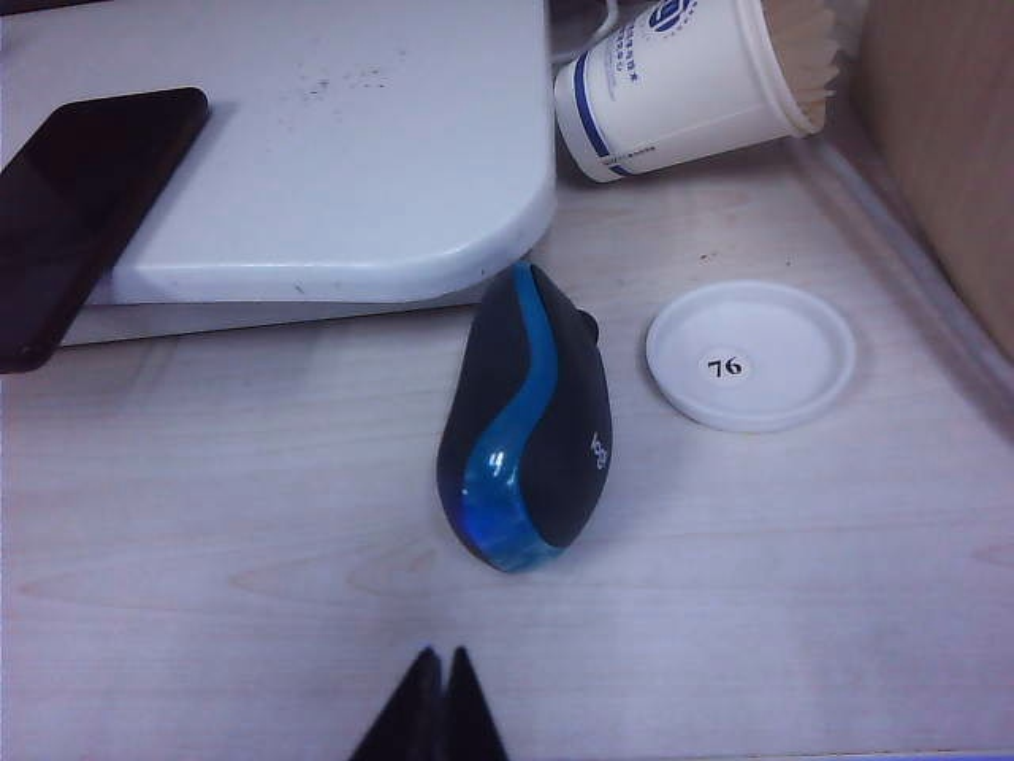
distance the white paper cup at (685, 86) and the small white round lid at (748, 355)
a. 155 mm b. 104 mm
b
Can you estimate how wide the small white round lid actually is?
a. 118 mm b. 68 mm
b
